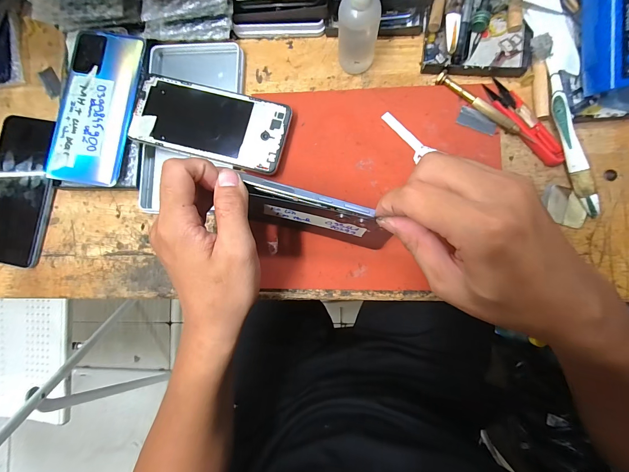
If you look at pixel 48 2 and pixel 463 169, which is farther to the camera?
pixel 48 2

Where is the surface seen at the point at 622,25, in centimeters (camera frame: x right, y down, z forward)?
(25.0, -17.1, 24.2)

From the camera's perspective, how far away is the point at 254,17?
0.988 ft

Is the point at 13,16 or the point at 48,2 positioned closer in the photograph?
the point at 48,2

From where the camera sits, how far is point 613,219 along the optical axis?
277 mm

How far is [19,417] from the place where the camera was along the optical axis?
49.5 cm

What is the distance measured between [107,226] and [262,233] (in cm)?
17.4

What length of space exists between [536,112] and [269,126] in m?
0.26

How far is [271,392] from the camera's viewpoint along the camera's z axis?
0.40 m

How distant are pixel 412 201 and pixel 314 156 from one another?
0.16 meters

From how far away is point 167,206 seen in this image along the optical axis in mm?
196

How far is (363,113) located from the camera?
0.30 m

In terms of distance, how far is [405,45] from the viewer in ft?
1.01

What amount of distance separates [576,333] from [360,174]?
0.20m

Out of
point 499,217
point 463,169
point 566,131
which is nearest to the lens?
point 499,217

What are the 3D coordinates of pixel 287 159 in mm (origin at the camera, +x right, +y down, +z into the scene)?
(-28, -78, 304)

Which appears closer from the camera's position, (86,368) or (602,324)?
(602,324)

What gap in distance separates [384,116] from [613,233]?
0.24 metres

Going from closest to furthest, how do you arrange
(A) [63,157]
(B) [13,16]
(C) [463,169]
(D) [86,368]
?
(C) [463,169] → (A) [63,157] → (B) [13,16] → (D) [86,368]

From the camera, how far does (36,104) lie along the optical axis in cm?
34.6

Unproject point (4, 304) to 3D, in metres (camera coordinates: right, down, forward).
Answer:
(-0.660, 0.145, 0.632)

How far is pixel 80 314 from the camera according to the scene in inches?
39.17

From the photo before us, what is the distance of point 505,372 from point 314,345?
512 millimetres
